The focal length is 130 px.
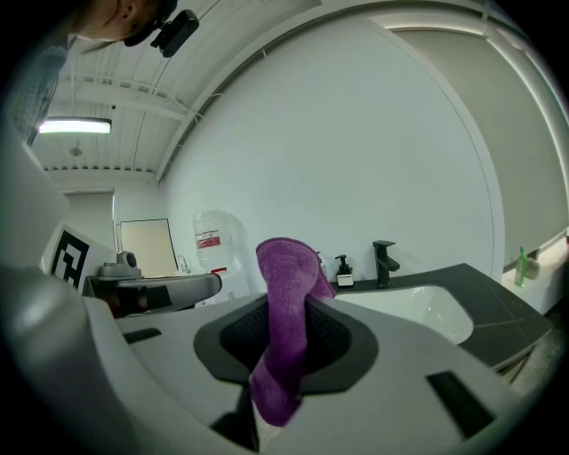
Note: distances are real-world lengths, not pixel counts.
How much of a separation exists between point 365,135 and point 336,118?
0.596ft

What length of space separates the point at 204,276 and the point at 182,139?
246.0cm

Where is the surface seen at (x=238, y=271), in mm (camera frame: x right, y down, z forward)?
(-353, 320, 934)

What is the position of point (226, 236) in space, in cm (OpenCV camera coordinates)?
(-45.0, 6.5, 95.2)

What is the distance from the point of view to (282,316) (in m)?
0.078

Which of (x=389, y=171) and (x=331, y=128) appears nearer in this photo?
(x=389, y=171)

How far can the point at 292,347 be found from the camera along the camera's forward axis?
71 millimetres

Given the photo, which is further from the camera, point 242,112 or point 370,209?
point 242,112

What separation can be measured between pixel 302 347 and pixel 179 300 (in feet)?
0.390

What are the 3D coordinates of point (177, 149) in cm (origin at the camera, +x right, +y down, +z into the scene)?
(-178.4, -128.6, 164.6)

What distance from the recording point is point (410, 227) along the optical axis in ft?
1.488

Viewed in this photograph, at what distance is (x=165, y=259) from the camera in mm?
1985

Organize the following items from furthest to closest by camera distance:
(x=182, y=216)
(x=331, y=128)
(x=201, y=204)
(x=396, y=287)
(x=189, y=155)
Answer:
(x=182, y=216) → (x=189, y=155) → (x=201, y=204) → (x=331, y=128) → (x=396, y=287)

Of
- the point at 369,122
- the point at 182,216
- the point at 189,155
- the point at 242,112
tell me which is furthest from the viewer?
the point at 182,216

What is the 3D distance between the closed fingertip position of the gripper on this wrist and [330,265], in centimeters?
61.2

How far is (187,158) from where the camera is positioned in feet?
4.766

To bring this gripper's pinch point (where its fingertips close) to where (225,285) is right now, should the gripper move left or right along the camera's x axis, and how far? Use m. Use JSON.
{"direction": "left", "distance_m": 0.397}

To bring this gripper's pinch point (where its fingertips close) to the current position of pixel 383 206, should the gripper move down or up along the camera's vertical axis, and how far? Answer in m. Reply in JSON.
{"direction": "up", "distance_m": 0.147}

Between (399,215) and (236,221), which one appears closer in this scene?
(399,215)

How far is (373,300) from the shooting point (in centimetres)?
47.7

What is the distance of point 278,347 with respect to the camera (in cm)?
7.3

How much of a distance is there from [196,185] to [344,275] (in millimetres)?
1616

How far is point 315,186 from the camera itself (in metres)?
0.658

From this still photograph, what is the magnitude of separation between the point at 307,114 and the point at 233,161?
0.643 metres

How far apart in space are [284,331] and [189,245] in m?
1.958

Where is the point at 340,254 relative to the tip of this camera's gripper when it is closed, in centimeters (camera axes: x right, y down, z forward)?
(27.0, 7.7, 52.0)

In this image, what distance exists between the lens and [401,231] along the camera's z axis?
0.475 m
